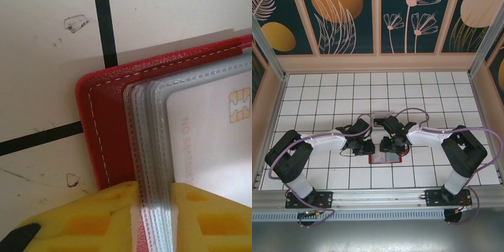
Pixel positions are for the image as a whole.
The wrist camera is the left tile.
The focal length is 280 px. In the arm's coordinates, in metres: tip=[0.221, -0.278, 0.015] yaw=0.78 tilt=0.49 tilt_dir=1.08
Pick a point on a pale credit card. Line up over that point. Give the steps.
Pale credit card: pixel (228, 136)
Spot straight below the gripper: (153, 194)
Offset right in the image ≈ 0.027 m
Offset up in the image ≈ 0.018 m
Image right, in the arm's axes = (cos(yaw), sin(yaw)) = (cos(0.78), sin(0.78)) = (0.711, 0.703)
Image up, in the arm's axes = (-sin(yaw), cos(yaw)) = (-0.703, 0.711)
Move = offset right × image right + offset up × image up = 0.027 × (0.711, 0.703) + 0.018 × (-0.703, 0.711) = (0.007, 0.032) m
Goal = tip + move = (0.221, -0.278) + (0.007, 0.032) = (0.228, -0.246) m
Distance to move = √(0.007² + 0.032²) = 0.033 m
Lined up before moving (within 0.02 m)? 0.033 ≥ 0.02, so no
